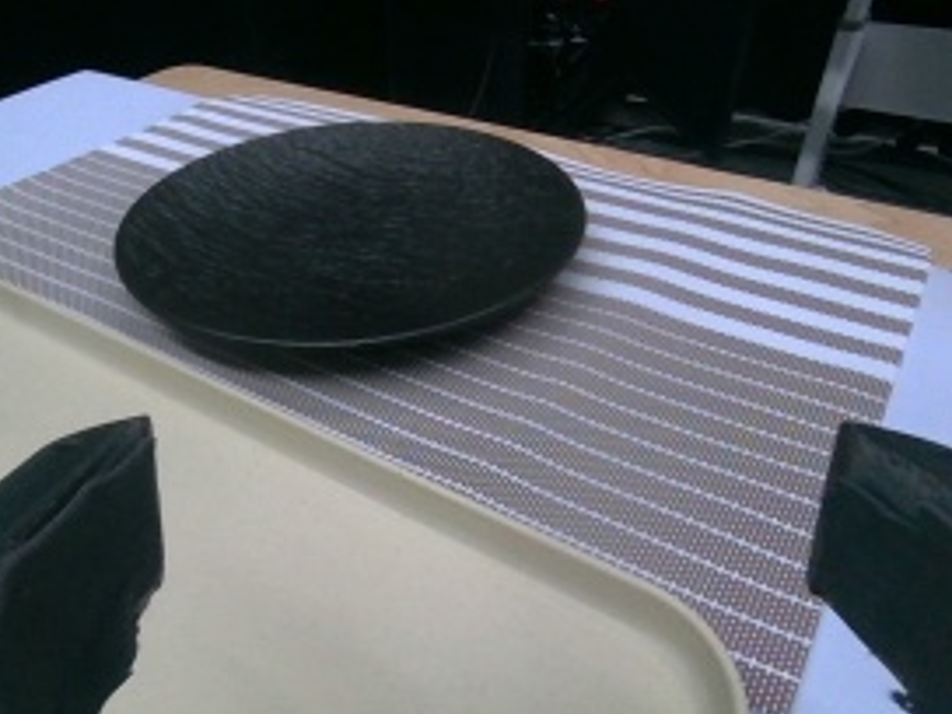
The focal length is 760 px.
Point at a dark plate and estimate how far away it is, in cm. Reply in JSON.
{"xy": [362, 232], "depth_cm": 35.6}
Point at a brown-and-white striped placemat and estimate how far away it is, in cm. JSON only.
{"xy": [635, 414], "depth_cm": 26.7}
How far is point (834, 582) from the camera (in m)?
0.084
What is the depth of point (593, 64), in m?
1.846
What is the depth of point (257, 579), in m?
0.218
